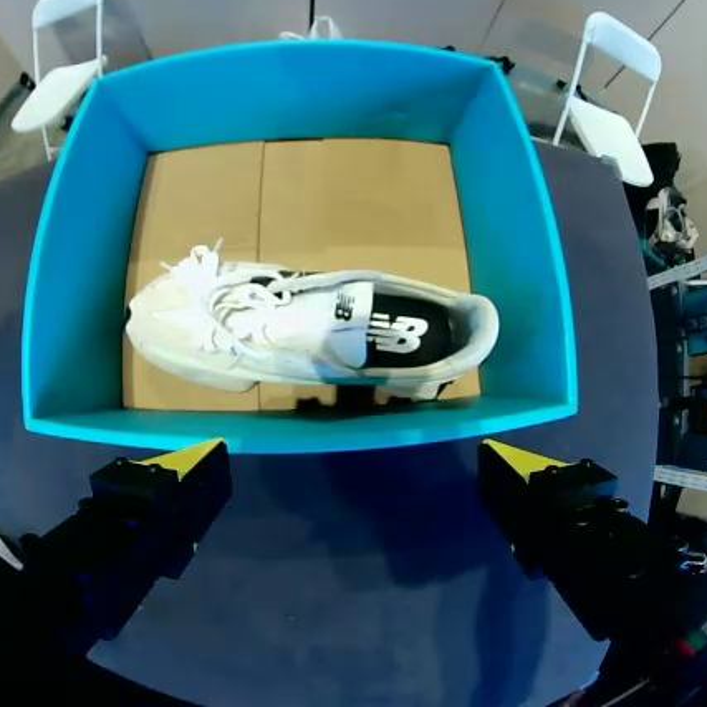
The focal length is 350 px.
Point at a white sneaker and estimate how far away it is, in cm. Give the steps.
Position in the image: (234, 327)
Opposite edges: (303, 383), (320, 273)
Apparent size = √((320 - 303)² + (383 - 273)²) = 111 px
Actual size ≈ 7.1 cm
Distance = focal length × actual size / apparent size = 350 × 7.1 / 111 = 22.4 cm
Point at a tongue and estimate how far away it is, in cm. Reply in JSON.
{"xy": [322, 322], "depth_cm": 21.1}
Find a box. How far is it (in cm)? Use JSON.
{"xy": [270, 90], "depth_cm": 26.6}
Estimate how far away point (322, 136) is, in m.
0.34
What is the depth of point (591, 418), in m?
0.34
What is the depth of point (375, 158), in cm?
35.0
